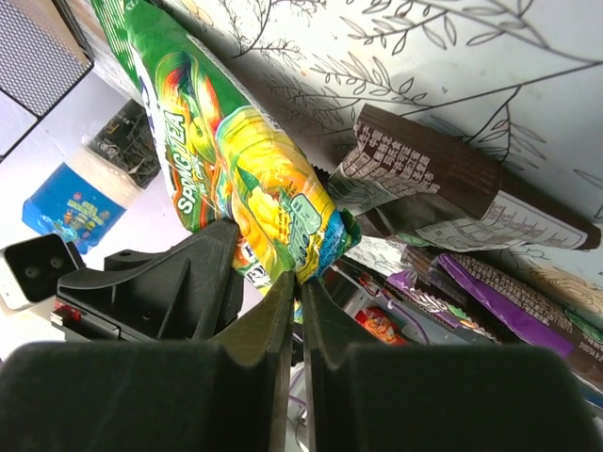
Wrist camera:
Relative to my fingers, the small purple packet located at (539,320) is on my right.
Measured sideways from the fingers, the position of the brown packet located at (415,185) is 3.0 centimetres right.
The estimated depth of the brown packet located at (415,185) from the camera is 9.2 centimetres.
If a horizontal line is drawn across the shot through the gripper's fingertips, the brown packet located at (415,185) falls above it.
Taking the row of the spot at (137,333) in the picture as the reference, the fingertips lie above it.
